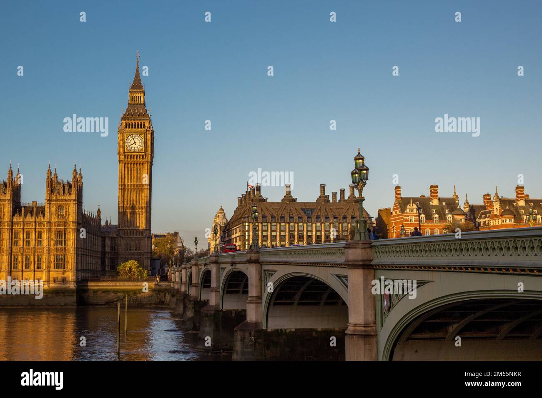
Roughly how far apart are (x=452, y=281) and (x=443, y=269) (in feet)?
1.25

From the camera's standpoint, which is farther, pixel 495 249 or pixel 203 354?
pixel 203 354

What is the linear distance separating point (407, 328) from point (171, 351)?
133 ft

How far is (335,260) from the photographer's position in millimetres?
23844

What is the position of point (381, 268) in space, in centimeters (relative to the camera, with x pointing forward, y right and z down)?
(1950, 354, 224)

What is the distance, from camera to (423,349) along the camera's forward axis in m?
19.9

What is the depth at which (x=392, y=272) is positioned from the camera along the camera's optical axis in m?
18.5

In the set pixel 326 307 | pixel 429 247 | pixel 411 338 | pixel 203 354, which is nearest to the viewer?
pixel 429 247

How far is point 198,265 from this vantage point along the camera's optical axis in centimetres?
7475

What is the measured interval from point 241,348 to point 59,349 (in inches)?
1051

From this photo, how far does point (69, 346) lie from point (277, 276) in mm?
32767

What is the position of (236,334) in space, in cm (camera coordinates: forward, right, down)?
(3881, -220, 869)

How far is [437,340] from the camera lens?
20125 mm

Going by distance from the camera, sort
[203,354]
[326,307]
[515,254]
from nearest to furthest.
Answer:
[515,254], [326,307], [203,354]

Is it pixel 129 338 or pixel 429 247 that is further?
pixel 129 338

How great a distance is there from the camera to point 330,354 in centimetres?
3606

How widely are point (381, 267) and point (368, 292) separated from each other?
53.0 inches

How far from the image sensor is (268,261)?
3728cm

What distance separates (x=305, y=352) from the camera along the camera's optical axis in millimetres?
36625

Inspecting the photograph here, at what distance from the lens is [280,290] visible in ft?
124

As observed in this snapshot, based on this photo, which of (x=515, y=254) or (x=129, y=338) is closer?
(x=515, y=254)

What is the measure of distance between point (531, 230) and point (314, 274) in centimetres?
1621

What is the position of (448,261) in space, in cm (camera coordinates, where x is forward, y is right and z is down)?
(1461, 427, 151)
